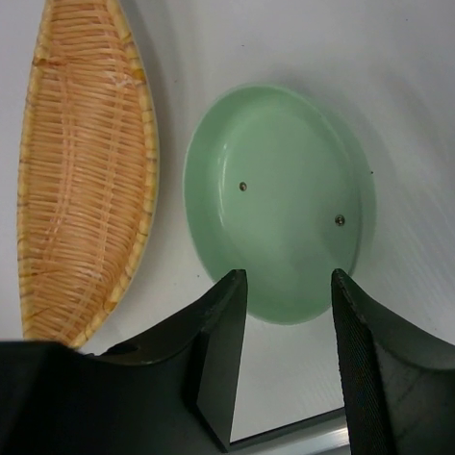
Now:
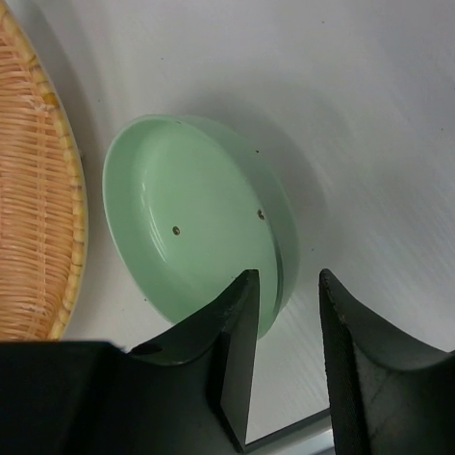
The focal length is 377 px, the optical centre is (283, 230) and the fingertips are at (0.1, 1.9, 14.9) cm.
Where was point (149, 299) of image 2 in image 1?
[205, 275]
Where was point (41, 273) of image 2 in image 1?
[102, 241]
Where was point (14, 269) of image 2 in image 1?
[78, 235]
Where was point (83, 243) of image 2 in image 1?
[151, 214]
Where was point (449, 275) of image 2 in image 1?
out of view
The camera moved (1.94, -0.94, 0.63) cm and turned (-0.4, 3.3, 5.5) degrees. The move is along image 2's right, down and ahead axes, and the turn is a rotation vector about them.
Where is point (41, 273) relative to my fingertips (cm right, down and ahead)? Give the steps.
Same point in image 1: (102, 241)
Lens distortion: small
With the camera's turn undone = (102, 241) rotated by (0.4, -3.3, -5.5) degrees = (76, 258)
Parallax in x = 76 − 41 = 35 px
Pixels from centre = 76 − 283 = -207 px
Depth = (focal length × move right − pixels from centre × move ahead) / parallax = (377 × 1.94 − (-207) × 0.63) / 35 = (731.38 − (-130.41)) / 35 = 861.79 / 35 = 24.6 cm
Right of the camera ≈ -16.0 cm
Down from the camera ≈ 2.8 cm
Offset = (right, down, depth) − fingertips = (-16.0, 2.8, 24.6) − (0.1, 1.9, 14.9) = (-16.1, 0.9, 9.7) cm
Would closing now pinch that exact spot? no
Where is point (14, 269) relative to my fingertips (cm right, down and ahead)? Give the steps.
Same point in image 1: (78, 235)
Lens distortion: small
With the camera's turn undone = (78, 235) rotated by (0.4, -3.3, -5.5) degrees = (50, 254)
Parallax in x = 50 − 14 = 36 px
Pixels from centre = 50 − 283 = -233 px
Depth = (focal length × move right − pixels from centre × move ahead) / parallax = (377 × 1.94 − (-233) × 0.63) / 36 = (731.38 − (-146.79)) / 36 = 878.17 / 36 = 24.4 cm
Right of the camera ≈ -17.7 cm
Down from the camera ≈ 2.6 cm
Offset = (right, down, depth) − fingertips = (-17.7, 2.6, 24.4) − (0.1, 1.9, 14.9) = (-17.8, 0.7, 9.5) cm
Would closing now pinch that exact spot? no
